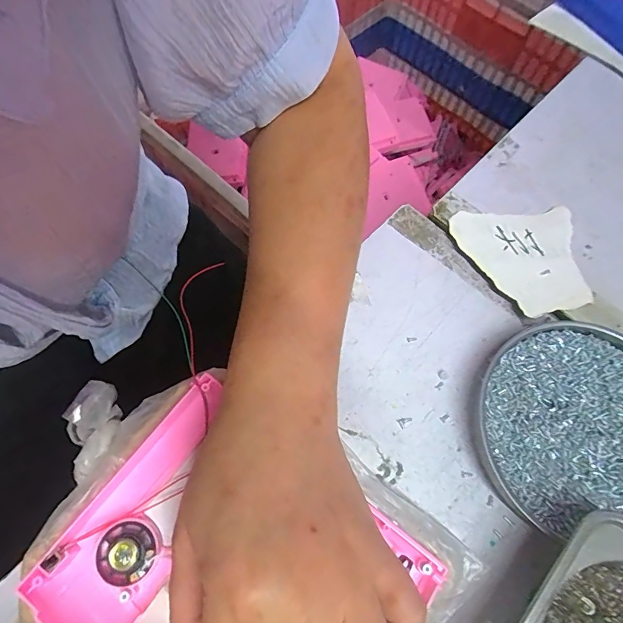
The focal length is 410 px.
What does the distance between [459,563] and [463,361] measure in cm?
12.4

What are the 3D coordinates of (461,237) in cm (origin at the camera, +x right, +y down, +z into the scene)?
(11.7, -5.7, 32.1)

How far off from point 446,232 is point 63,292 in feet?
0.877

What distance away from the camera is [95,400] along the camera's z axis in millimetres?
234

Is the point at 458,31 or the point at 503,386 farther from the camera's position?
the point at 458,31

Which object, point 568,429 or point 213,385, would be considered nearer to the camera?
point 213,385

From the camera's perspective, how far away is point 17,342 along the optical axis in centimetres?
22.2

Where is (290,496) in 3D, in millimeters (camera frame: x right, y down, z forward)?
(-8, 73, 164)

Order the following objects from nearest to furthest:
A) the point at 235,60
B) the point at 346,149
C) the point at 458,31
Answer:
the point at 235,60, the point at 346,149, the point at 458,31

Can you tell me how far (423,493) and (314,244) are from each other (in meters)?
0.169

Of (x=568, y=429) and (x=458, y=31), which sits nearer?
(x=568, y=429)

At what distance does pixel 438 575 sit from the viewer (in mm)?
208

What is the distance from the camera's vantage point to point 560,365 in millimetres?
279

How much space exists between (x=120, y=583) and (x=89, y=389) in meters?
0.100

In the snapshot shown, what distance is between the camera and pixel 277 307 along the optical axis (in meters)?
0.204

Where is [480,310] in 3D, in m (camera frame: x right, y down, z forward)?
(0.126, -0.001, 0.308)

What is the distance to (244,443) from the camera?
6.88 inches

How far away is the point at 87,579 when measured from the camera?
0.680 ft

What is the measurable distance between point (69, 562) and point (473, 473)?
0.234 metres

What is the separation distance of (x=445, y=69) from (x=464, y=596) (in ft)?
4.017

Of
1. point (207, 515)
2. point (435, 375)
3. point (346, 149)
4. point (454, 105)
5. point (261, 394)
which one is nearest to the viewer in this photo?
point (207, 515)

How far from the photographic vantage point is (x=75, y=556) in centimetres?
21.0

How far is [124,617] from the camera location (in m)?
0.202
